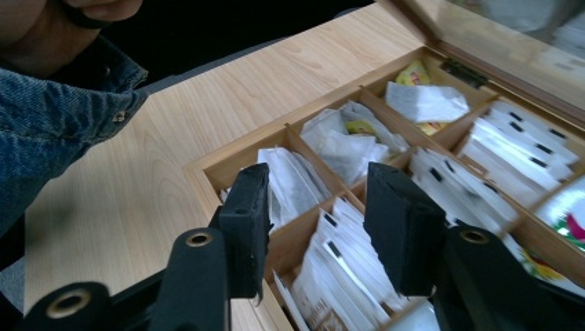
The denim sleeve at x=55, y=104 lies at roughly 6.4 inches from the camera.
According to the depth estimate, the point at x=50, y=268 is 9.9 inches from the camera.
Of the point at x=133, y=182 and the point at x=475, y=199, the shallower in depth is the point at x=475, y=199.
